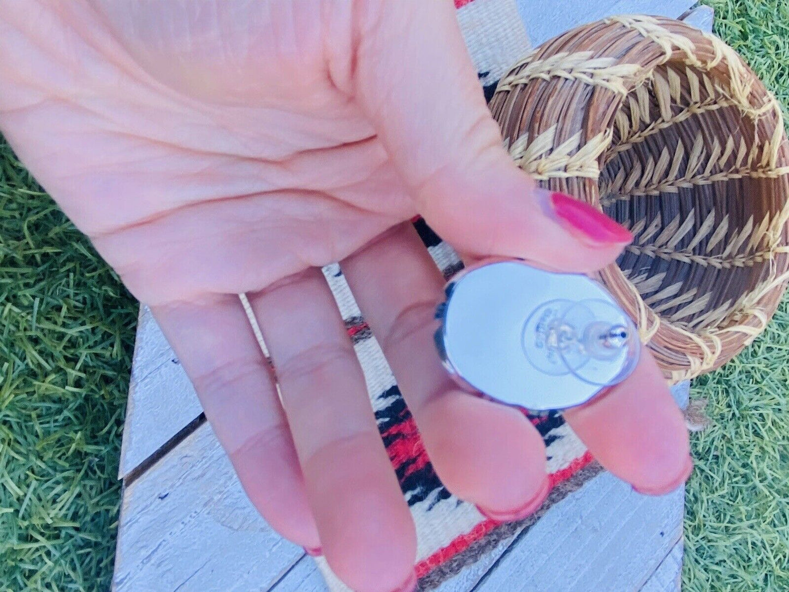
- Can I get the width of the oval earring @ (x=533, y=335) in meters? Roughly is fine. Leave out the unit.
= 0.02
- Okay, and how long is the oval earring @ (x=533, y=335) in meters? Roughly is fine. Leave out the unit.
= 0.03
